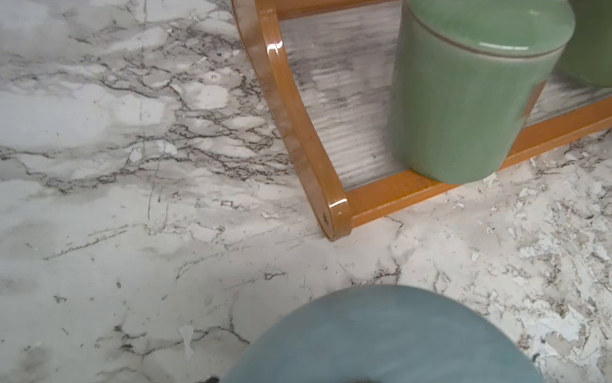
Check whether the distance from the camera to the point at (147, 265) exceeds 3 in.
yes

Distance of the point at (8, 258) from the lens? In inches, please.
Maybe 8.4 in.

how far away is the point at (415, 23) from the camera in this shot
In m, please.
The depth is 0.153 m.

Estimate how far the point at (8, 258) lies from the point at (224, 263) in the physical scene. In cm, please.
It comes to 10.5 cm.

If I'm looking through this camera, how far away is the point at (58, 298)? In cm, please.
The camera is 20.2 cm from the point at (58, 298).

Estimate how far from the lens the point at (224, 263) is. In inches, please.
That's 8.2 in.

